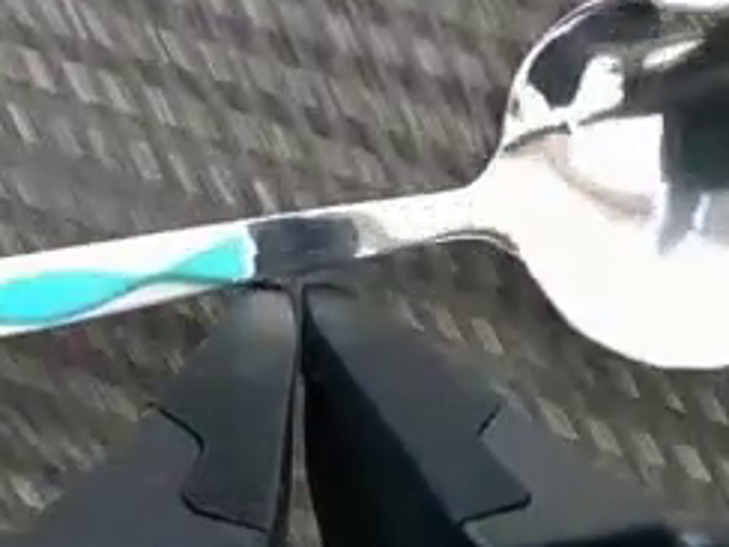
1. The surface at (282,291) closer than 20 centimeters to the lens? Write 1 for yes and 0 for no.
1
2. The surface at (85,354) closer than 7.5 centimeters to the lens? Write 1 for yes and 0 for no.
0
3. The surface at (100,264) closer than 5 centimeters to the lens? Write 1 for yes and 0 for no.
0
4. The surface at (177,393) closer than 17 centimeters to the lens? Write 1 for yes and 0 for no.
1
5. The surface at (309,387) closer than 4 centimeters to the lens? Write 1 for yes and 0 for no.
0
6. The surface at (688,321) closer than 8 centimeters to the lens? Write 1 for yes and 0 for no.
0
